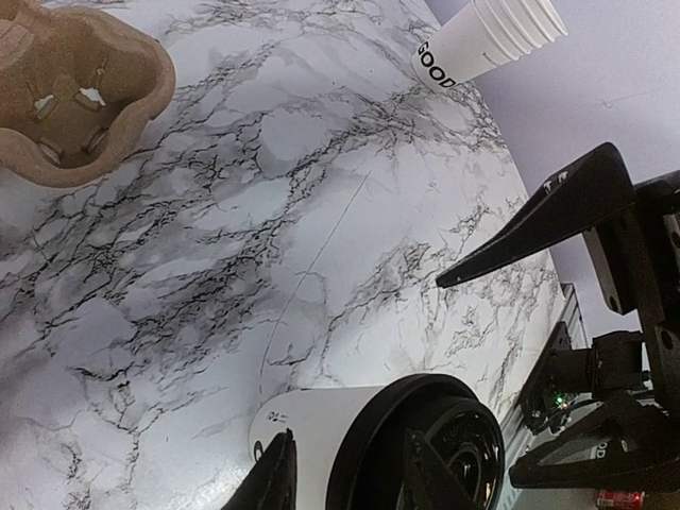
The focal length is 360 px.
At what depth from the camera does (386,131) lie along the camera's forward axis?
12.72 inches

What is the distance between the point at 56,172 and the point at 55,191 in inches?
1.77

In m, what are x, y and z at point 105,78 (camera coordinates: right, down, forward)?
(-0.140, -0.107, 0.157)

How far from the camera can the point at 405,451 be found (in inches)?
3.60

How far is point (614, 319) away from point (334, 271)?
1.963 ft

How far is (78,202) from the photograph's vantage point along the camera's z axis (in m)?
0.156

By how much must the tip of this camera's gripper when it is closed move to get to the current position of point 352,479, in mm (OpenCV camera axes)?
(1, 14, 5)

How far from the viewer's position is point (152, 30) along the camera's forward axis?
0.197 metres

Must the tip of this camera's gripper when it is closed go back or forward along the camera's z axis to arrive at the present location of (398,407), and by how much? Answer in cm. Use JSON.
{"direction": "forward", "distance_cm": 2.2}

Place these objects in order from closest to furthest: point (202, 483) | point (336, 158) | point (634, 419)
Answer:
1. point (634, 419)
2. point (202, 483)
3. point (336, 158)

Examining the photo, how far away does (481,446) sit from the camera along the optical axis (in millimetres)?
122

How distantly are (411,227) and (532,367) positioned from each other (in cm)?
26.6

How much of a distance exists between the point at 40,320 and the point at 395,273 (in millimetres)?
248

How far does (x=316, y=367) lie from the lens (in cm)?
22.5

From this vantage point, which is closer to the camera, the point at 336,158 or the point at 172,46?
the point at 172,46

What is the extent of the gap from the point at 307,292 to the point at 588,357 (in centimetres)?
38.7

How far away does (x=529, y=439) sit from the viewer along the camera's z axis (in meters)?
0.379

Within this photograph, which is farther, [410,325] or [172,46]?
[410,325]

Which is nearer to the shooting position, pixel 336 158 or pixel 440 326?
pixel 336 158

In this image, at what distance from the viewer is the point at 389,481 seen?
0.098 metres

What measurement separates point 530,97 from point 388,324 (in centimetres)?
48.8

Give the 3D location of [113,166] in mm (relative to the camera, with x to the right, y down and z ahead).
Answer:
(-106, -43, 135)

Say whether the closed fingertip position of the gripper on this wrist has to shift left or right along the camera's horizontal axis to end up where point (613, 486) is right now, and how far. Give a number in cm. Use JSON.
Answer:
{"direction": "right", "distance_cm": 10.5}

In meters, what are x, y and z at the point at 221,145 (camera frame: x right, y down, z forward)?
(-0.082, -0.077, 0.217)

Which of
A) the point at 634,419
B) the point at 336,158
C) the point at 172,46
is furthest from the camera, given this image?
the point at 336,158

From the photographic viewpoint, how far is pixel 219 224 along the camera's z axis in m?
0.206

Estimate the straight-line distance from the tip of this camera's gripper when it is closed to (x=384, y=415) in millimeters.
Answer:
20
